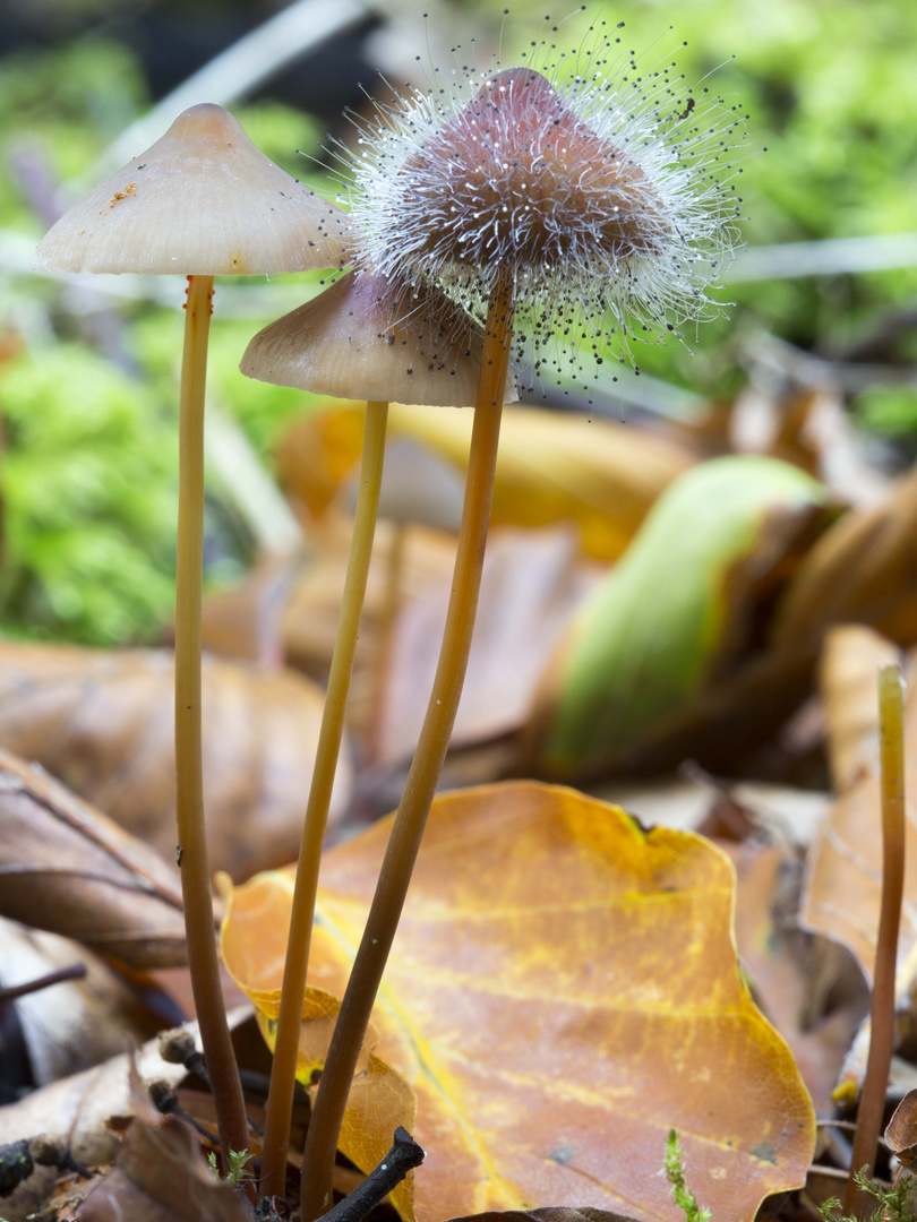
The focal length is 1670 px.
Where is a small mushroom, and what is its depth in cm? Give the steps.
Position in the image: (196, 235)
Endpoints: (203, 104), (225, 1152)
Size in pixels = √((225 - 203)² + (1152 - 104)²) = 1048 px
Actual size ≈ 8.0 cm
Depth = focal length · actual size / size in pixels = 1670 · 8.0 / 1048 = 12.7 cm
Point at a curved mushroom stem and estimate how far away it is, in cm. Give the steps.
Position in the image: (187, 722)
Endpoints: (194, 276), (224, 1162)
Size in pixels = √((224 - 194)² + (1162 - 276)²) = 887 px
Actual size ≈ 7.1 cm
Depth = focal length · actual size / size in pixels = 1670 · 7.1 / 887 = 13.4 cm
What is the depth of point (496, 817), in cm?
16.9
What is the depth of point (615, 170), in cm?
12.8
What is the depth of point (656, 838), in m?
0.158
